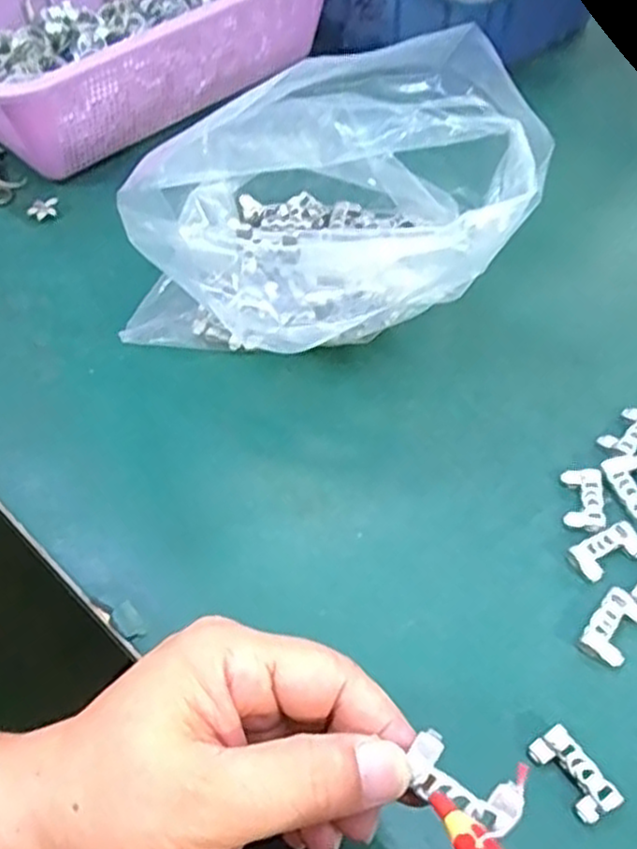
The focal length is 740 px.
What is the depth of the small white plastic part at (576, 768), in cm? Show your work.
Edges: (542, 734), (609, 814)
Physical size ≈ 3.6 cm
Size in pixels = √((609 - 542)² + (814 - 734)²) = 104 px
Depth = focal length × physical size / size in pixels = 740 × 3.6 / 104 = 25.6 cm
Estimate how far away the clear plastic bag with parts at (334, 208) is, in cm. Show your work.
Edges: (118, 335), (551, 133)
Physical size ≈ 23.7 cm
Size in pixels = √((551 - 118)² + (335 - 133)²) = 478 px
Depth = focal length × physical size / size in pixels = 740 × 23.7 / 478 = 36.7 cm
